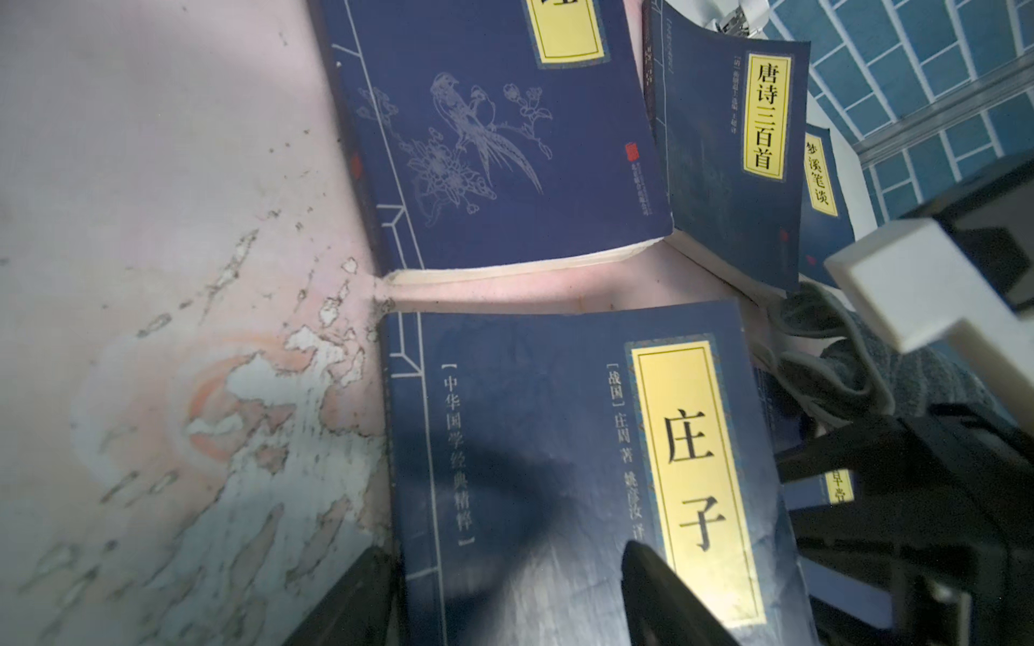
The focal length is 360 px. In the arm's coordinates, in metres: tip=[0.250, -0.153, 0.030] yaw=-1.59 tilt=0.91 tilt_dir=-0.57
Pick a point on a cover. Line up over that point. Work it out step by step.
Cover: pixel (559, 419)
Going straight down, the gripper lands at: (502, 548)
Offset right in the image: about 0.016 m
Offset up in the image: about 0.031 m
Image right, in the arm's axes = (cos(yaw), sin(yaw)) = (cos(-1.59), sin(-1.59)) = (-0.019, -1.000)
Image up, in the arm's axes = (-sin(yaw), cos(yaw)) = (1.000, -0.019)
Move = offset right * image right + offset up * image up = 0.016 * (-0.019, -1.000) + 0.031 * (1.000, -0.019) = (0.031, -0.017) m
Target = tip + move = (0.250, -0.153) + (0.031, -0.017) = (0.281, -0.170) m
Length of the move = sqrt(0.031^2 + (-0.017)^2) = 0.035 m
Lined up to begin with (within 0.02 m)? 0.035 >= 0.02, so no
